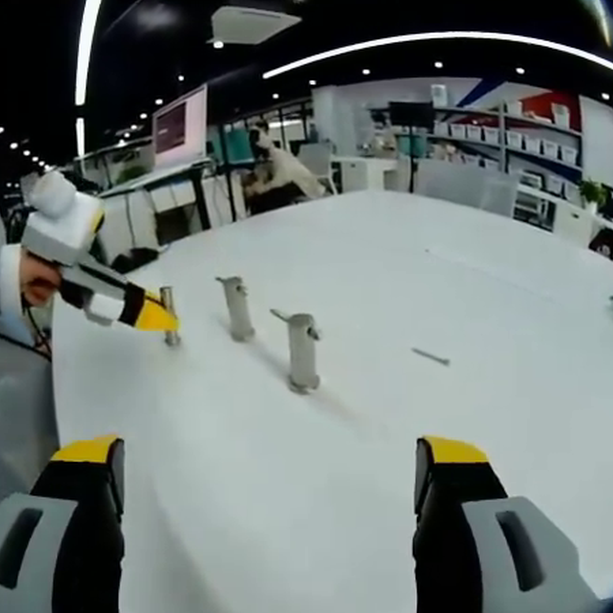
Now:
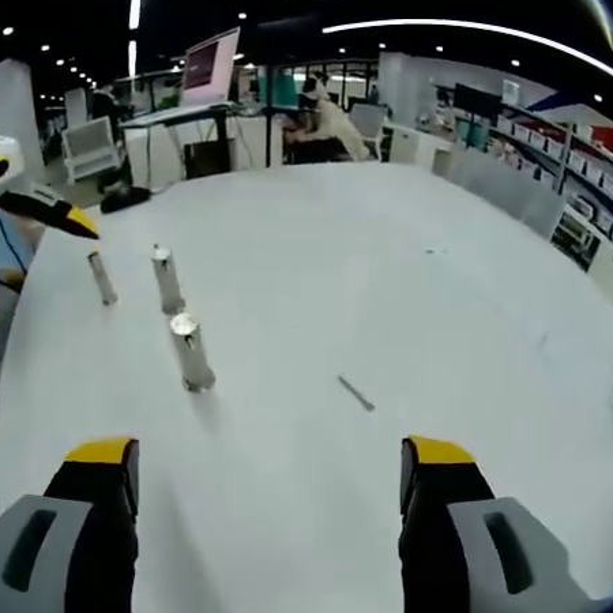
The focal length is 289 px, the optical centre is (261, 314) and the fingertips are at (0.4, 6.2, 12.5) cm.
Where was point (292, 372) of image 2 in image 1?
[376, 356]
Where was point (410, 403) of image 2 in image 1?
[471, 353]
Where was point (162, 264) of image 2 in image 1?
[236, 289]
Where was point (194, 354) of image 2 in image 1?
[309, 349]
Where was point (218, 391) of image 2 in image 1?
[329, 388]
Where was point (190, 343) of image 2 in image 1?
[313, 336]
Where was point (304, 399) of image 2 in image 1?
[397, 372]
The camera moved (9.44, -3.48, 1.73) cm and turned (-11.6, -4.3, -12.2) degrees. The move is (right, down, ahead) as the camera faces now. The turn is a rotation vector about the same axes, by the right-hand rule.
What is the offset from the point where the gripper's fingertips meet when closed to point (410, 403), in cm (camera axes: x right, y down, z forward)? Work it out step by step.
Match in image 1: (471, 353)
Lens distortion: too large to triangulate
Depth by eye ≈ 20.2 cm
Right of the camera ≈ 12.0 cm
Down from the camera ≈ 7.2 cm
Offset = (right, down, depth) - fingertips = (12.0, 7.2, 20.2) - (0.4, 6.2, 12.5) = (11.6, 1.0, 7.7) cm
Would closing now pinch that exact spot? no
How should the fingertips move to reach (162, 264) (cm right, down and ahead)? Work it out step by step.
Match in image 1: (236, 289)
Lens distortion: small
Without the rotation = (236, 289) rotated by (11.6, 4.3, 12.2) degrees = (270, 226)
Disparity in x = 270 - 162 = 108 px
Pixels from centre = 270 - 261 = 9 px
Depth = (focal length · move right - pixels from centre · move ahead) / disparity = (289 · 9.44 - 9 · 1.73) / 108 = (2728.16 - 15.57) / 108 = 2712.59 / 108 = 25.1 cm
Right of the camera ≈ -9.0 cm
Down from the camera ≈ -4.5 cm
Offset = (right, down, depth) - fingertips = (-9.0, -4.5, 25.1) - (0.4, 6.2, 12.5) = (-9.4, -10.7, 12.6) cm
Would closing now pinch that exact spot? no
